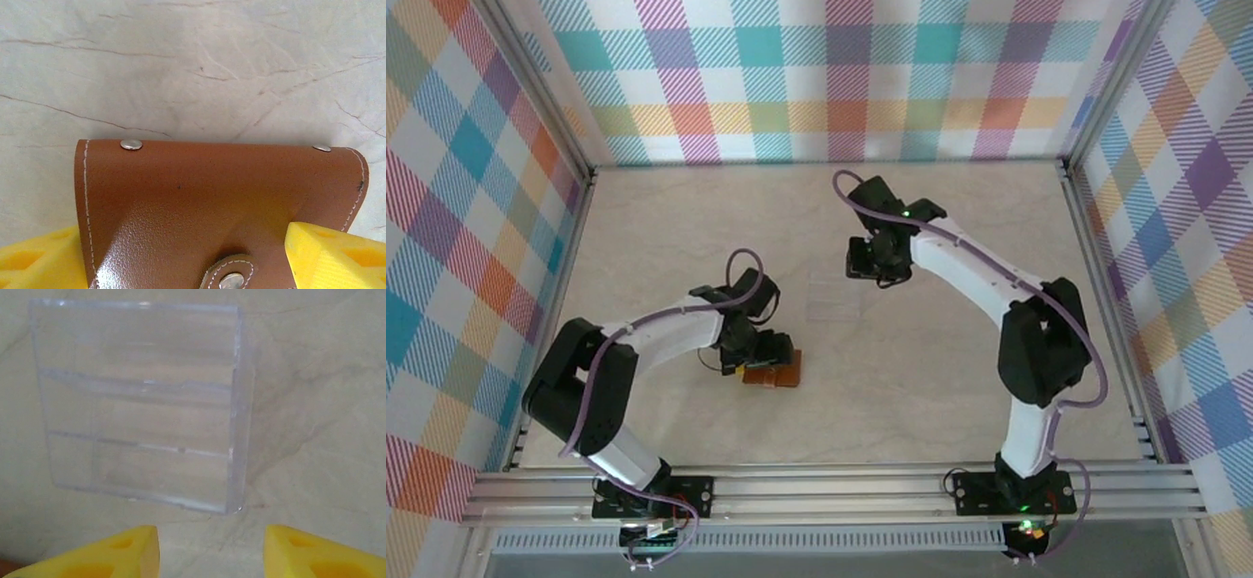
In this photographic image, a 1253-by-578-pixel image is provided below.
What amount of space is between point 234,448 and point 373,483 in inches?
3.28

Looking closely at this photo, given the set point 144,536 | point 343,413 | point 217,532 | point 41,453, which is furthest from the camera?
point 41,453

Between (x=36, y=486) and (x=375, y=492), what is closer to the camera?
(x=375, y=492)

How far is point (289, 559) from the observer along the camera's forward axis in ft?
0.229

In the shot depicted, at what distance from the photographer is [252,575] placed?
22.2cm

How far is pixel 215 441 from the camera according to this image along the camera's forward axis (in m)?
0.212

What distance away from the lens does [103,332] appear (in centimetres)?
21.9

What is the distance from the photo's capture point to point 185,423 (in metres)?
0.215

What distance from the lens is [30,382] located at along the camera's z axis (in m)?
0.241

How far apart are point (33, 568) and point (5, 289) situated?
22.8 cm

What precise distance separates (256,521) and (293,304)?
0.134 metres

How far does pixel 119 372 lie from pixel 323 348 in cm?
12.8

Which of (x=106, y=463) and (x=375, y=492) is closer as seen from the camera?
(x=375, y=492)

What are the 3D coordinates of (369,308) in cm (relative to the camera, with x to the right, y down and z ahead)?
(9.6, -6.8, 17.5)

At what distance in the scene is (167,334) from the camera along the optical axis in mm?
207

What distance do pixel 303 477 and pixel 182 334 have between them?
0.114m

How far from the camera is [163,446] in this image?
222 mm

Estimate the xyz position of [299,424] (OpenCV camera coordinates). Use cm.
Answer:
(6.3, -0.5, 19.6)

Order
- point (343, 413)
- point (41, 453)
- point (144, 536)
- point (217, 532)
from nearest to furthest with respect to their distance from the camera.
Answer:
point (144, 536) < point (343, 413) < point (217, 532) < point (41, 453)

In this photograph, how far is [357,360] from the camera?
18.1 cm

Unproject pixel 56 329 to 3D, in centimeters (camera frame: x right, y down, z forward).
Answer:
(-9.2, -7.1, 22.7)

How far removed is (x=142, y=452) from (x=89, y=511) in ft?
0.206

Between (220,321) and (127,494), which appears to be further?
(127,494)
